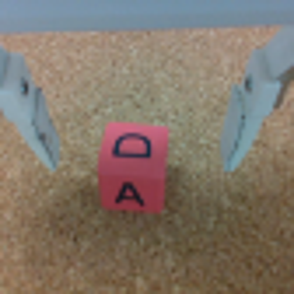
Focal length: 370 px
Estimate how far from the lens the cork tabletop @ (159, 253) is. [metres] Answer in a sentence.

The cork tabletop @ (159, 253) has a depth from the camera of 0.194 m.

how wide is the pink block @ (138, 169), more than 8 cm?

No.

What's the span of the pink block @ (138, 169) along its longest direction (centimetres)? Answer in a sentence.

The real-world length of the pink block @ (138, 169) comes to approximately 4.4 cm.

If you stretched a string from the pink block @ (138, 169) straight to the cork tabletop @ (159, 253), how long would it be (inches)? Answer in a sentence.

Between the pink block @ (138, 169) and the cork tabletop @ (159, 253), the distance is 1.9 in.

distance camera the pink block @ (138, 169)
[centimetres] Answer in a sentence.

The camera sees the pink block @ (138, 169) at a depth of 17.8 cm.

